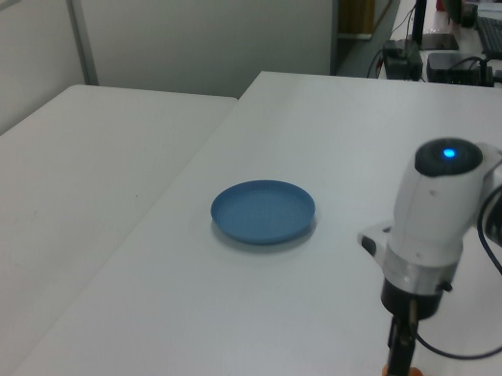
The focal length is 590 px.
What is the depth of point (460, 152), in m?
0.627
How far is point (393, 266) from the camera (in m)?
0.710
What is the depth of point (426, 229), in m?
0.647
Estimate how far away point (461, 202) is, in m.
0.622
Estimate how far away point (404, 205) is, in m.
0.656
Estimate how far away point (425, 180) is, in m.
0.623
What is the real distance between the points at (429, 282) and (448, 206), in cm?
11.2
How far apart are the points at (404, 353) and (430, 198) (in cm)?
22.3
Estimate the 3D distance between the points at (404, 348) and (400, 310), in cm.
4.8
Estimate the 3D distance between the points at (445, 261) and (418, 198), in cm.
9.3
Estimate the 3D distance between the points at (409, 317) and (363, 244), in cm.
11.0
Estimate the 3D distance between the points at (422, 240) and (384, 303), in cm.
13.5
